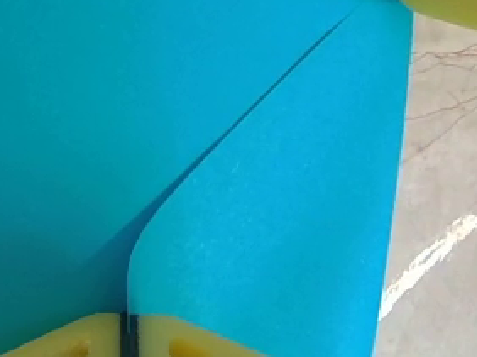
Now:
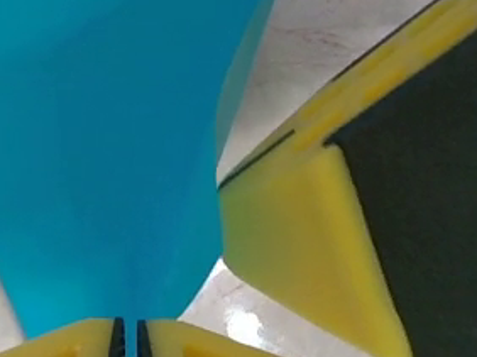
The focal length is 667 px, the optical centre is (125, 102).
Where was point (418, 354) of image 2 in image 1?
moved
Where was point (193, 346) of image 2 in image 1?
on the gripper
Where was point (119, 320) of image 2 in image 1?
on the gripper
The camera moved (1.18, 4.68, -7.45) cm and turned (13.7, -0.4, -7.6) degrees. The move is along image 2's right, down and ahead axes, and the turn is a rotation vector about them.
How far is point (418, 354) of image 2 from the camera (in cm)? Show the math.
Match in image 1: it moved, so can't triangulate
Estimated depth ~ 9.3 cm
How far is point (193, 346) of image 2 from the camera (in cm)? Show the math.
Match in image 1: it moves with the camera, so can't triangulate
Estimated depth ~ 8.0 cm
